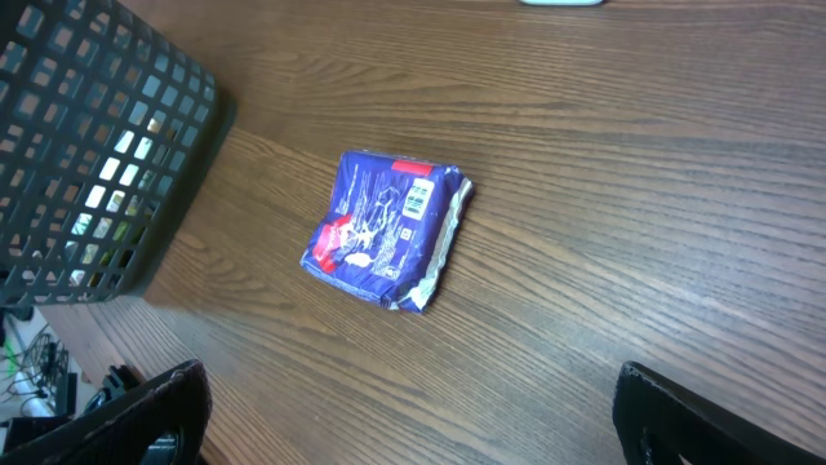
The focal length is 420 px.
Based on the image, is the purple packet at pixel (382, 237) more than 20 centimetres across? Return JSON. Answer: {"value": false}
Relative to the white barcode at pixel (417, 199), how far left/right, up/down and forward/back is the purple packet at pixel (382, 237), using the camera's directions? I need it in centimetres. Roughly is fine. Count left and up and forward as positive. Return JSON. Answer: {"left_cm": 3, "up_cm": -3, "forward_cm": 1}
